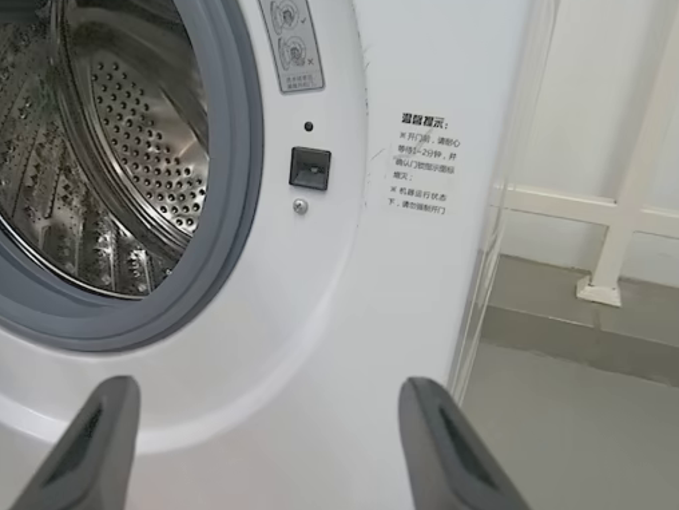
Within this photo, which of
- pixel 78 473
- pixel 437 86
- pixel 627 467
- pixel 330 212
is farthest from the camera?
pixel 627 467

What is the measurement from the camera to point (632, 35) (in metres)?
1.256

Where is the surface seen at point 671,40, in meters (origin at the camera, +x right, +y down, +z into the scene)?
(0.514, -0.330, 1.149)

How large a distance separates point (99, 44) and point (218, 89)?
1.716ft

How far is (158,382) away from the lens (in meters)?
0.468

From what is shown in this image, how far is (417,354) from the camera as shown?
378mm

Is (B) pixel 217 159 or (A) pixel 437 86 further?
(B) pixel 217 159

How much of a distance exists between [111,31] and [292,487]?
0.621 m

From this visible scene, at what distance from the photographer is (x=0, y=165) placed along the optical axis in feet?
2.352

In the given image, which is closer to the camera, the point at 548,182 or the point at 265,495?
the point at 265,495

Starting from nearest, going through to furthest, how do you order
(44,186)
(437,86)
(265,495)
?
1. (437,86)
2. (265,495)
3. (44,186)

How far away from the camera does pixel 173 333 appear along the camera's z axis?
17.86 inches

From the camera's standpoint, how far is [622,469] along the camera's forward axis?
3.080 feet

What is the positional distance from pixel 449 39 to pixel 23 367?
40.8cm

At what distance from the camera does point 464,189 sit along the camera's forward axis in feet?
1.126

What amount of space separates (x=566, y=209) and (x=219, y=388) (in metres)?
0.983

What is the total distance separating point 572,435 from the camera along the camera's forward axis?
100.4cm

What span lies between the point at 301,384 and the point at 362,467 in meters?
0.068

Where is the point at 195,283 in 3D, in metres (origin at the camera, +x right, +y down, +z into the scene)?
(-0.096, 0.018, 0.426)

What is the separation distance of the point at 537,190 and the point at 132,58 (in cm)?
79.7

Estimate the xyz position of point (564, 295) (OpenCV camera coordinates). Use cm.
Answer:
(41.6, 8.1, 130.1)

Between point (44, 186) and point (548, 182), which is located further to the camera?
point (548, 182)

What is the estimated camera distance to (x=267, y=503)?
1.475ft
